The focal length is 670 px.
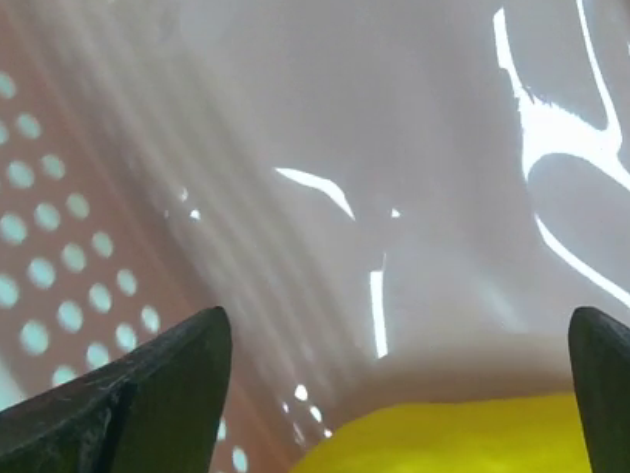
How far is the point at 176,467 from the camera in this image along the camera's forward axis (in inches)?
4.61

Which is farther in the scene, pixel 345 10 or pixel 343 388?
pixel 343 388

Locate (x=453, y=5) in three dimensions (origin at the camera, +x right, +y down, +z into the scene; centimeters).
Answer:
(4.5, -7.5, 21.2)

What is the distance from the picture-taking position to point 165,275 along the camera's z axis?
258mm

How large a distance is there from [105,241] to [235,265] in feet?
0.147

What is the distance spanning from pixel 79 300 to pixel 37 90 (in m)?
0.077

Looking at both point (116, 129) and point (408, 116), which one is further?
point (116, 129)

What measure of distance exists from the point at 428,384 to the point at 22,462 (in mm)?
189

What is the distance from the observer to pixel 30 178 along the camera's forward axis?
0.234 metres

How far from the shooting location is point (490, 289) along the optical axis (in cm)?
23.2

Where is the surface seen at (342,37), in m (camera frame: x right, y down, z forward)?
(0.010, -0.066, 0.223)

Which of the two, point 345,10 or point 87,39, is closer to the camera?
point 345,10

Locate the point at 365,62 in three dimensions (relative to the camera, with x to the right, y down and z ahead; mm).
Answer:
(17, -58, 223)

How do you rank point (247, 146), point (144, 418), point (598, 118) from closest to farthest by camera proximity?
point (144, 418), point (598, 118), point (247, 146)

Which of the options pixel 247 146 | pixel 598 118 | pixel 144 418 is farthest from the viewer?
pixel 247 146

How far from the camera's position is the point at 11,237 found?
8.64 inches

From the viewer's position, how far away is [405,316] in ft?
0.792

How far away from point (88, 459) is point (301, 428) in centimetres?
18.2

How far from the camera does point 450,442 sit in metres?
0.207

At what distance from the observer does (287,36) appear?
22.7cm

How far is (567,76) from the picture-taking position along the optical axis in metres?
0.208

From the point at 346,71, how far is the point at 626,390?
0.152 meters

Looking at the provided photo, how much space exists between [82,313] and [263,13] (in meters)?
0.114
